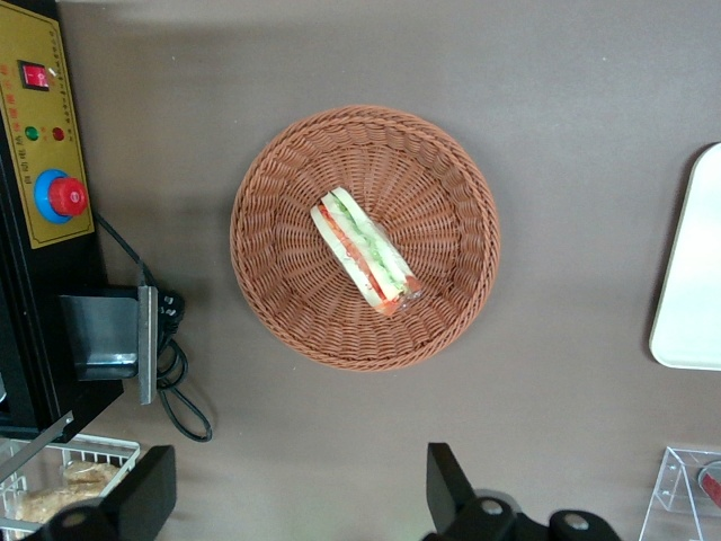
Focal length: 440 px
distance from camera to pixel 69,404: 50 cm
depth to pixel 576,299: 52 cm
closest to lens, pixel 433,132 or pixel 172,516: Pixel 433,132
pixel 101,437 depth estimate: 64 cm
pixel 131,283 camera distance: 57 cm
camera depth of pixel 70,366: 50 cm
